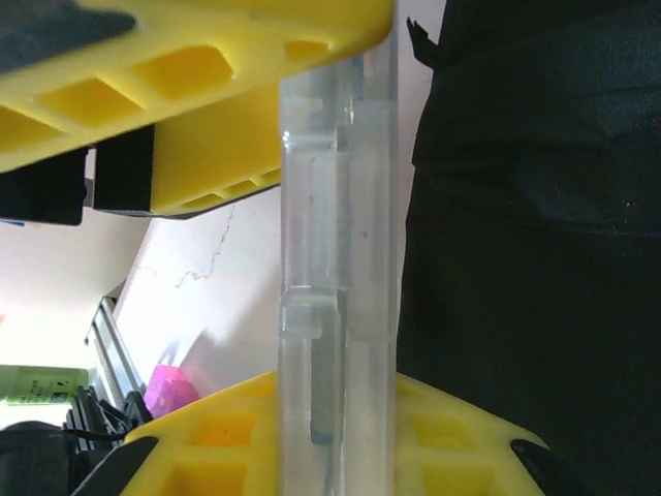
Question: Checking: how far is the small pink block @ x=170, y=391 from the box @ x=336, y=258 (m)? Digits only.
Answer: 0.361

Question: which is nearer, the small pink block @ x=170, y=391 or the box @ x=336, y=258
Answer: box

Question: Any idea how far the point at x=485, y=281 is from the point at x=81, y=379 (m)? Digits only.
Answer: 0.590

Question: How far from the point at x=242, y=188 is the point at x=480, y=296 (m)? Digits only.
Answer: 0.101

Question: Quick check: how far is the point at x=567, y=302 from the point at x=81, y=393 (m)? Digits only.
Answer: 0.581

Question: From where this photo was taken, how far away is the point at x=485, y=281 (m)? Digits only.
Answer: 0.157

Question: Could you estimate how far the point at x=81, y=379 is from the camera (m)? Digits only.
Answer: 0.554

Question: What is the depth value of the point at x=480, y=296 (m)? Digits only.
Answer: 0.158

